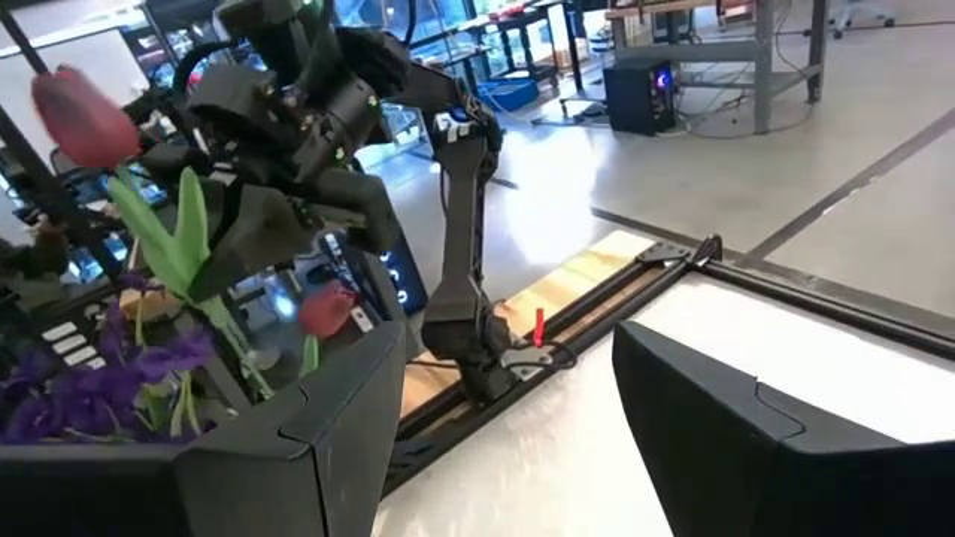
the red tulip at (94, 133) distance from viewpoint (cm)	23
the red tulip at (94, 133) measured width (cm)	3
